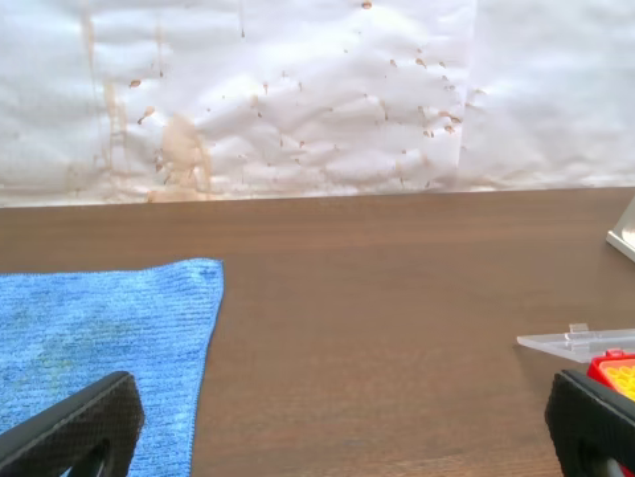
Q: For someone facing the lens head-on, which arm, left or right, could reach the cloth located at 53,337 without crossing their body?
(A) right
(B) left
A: A
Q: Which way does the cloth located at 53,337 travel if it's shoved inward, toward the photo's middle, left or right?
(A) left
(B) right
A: B
